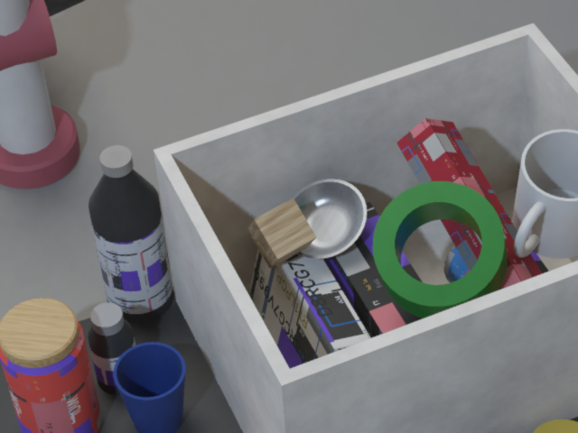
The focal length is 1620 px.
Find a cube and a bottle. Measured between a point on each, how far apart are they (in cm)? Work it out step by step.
Cube: pixel (281, 233), depth ≈ 150.6 cm
Bottle: pixel (130, 239), depth ≈ 155.4 cm
Offset in the image plane ≈ 14.5 cm
Depth offset = 155.4 − 150.6 = 4.8 cm
Distance = √(offset in the image plane² + depth offset²) = √(14.5² + 4.8²) = 15.3 cm
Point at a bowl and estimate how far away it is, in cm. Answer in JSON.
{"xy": [331, 216], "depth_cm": 157.4}
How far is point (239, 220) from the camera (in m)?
1.600
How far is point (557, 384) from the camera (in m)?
1.489
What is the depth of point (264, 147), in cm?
154.2
